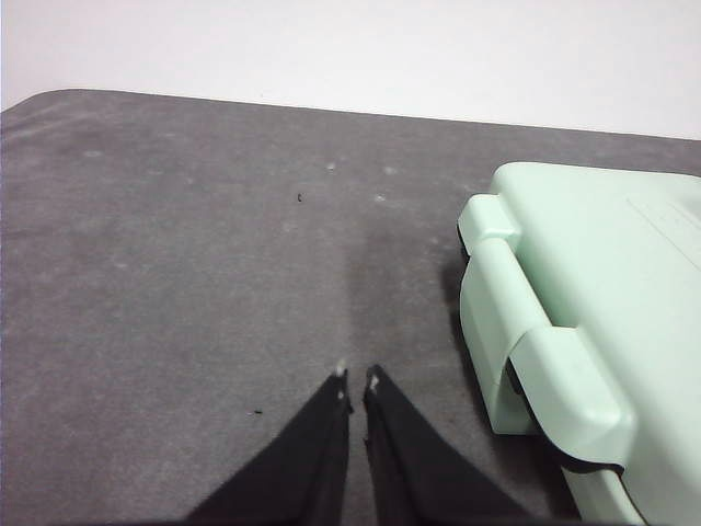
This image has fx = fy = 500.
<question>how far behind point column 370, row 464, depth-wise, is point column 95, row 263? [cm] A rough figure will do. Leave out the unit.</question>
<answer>11</answer>
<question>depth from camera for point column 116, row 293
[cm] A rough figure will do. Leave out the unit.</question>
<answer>32</answer>
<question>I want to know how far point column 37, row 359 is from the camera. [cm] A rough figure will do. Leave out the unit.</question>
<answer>27</answer>
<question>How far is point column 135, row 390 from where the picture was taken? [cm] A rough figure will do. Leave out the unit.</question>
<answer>26</answer>
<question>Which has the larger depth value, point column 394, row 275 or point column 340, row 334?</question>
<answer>point column 394, row 275</answer>
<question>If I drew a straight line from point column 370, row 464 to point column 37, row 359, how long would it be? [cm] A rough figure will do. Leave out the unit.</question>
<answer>18</answer>
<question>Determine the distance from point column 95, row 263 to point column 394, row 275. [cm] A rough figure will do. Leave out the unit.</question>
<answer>21</answer>
